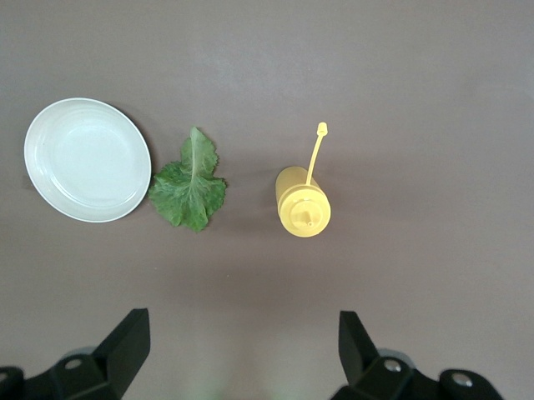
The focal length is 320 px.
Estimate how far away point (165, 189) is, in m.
0.531
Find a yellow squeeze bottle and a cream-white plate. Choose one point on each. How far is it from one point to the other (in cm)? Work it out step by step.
Yellow squeeze bottle: pixel (303, 203), depth ≈ 38.2 cm
Cream-white plate: pixel (86, 153), depth ≈ 52.4 cm
Offset across the image ≈ 34.9 cm
Depth offset = 52.4 − 38.2 = 14.2 cm
Distance = √(offset across the image² + depth offset²) = √(34.9² + 14.2²) = 37.7 cm
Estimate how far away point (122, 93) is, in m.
0.507
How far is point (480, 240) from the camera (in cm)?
57.9
